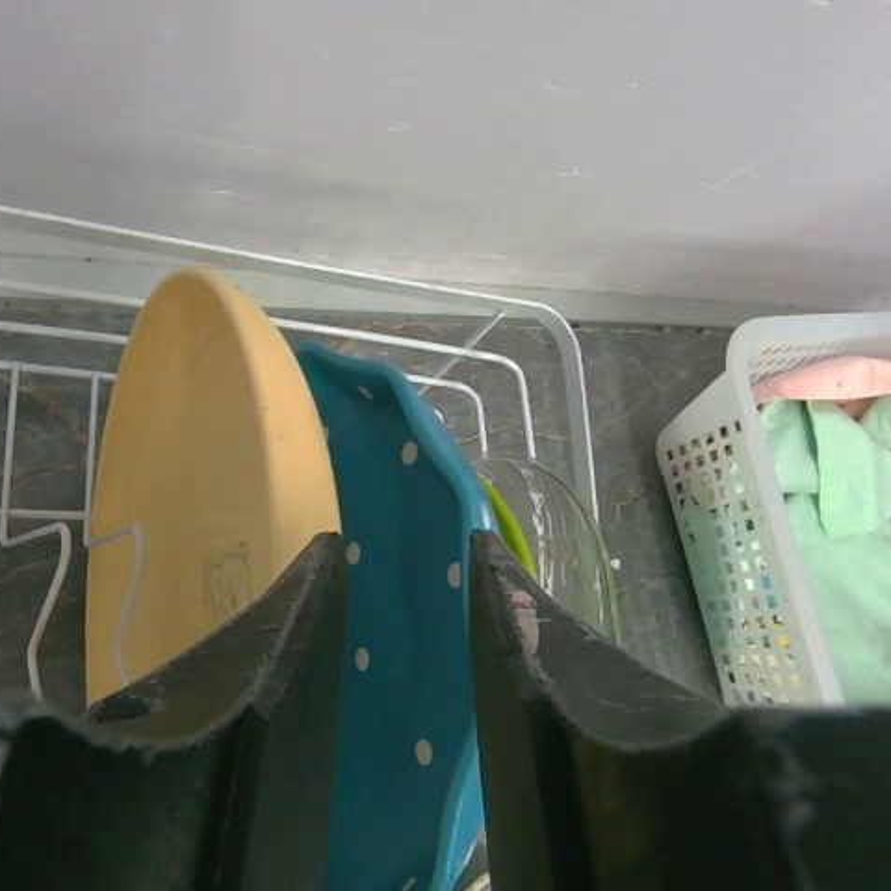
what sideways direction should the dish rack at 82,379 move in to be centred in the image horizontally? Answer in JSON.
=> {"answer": "right"}
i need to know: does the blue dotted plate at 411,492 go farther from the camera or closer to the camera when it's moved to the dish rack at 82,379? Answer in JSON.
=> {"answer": "farther"}
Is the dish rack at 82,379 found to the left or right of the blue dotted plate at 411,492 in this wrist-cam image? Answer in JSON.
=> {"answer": "left"}
